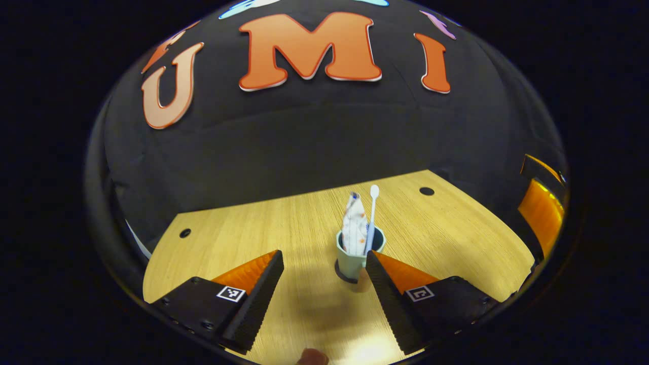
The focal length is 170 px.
[INFO] depth to pixel (223, 165): 43 centimeters
[INFO] depth to pixel (420, 227): 38 centimeters
[INFO] depth to pixel (208, 168): 42 centimeters
